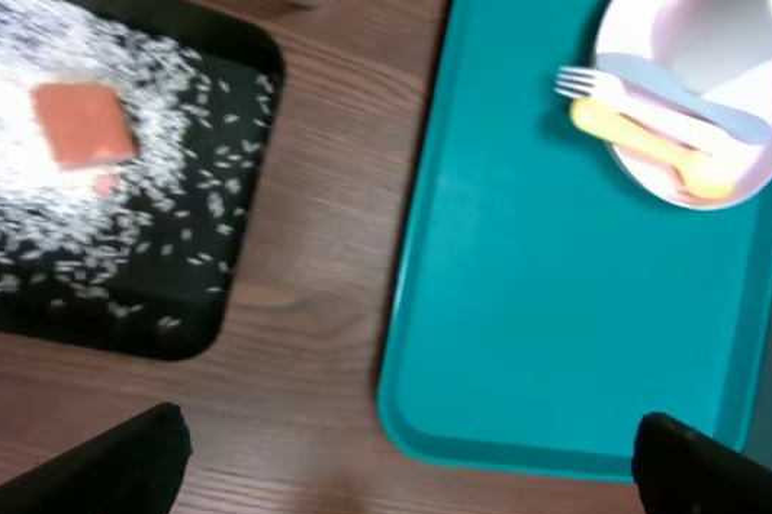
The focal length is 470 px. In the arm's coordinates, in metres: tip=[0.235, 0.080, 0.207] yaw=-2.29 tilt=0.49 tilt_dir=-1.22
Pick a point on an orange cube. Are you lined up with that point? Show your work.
Orange cube: pixel (80, 111)
Spot straight below the gripper: (328, 303)
Error right in the image ≈ -0.131 m
Error up in the image ≈ 0.107 m
Image right, in the arm's axes = (cos(yaw), sin(yaw)) = (cos(-2.29), sin(-2.29)) = (-0.659, -0.752)
Image up, in the arm's axes = (-sin(yaw), cos(yaw)) = (0.752, -0.659)
Move = error right × image right + error up × image up = -0.131 × (-0.659, -0.752) + 0.107 × (0.752, -0.659) = (0.167, 0.028) m
Goal = tip + move = (0.235, 0.080) + (0.167, 0.028) = (0.402, 0.108) m
Distance to move = √(0.167² + 0.028²) = 0.169 m
Lined up (within 0.02 m)? 0.169 ≥ 0.02, so no
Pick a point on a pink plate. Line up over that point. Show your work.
Pink plate: pixel (764, 93)
Spot straight below the gripper: (328, 303)
Error right in the image ≈ 0.339 m
Error up in the image ≈ 0.160 m
Image right, in the arm's axes = (cos(yaw), sin(yaw)) = (cos(-2.29), sin(-2.29)) = (-0.659, -0.752)
Image up, in the arm's axes = (-sin(yaw), cos(yaw)) = (0.752, -0.659)
Move = error right × image right + error up × image up = 0.339 × (-0.659, -0.752) + 0.160 × (0.752, -0.659) = (-0.103, -0.360) m
Goal = tip + move = (0.235, 0.080) + (-0.103, -0.360) = (0.132, -0.280) m
Distance to move = √((-0.103)² + (-0.360)²) = 0.374 m
Already lined up (within 0.02 m)? 0.374 ≥ 0.02, so no
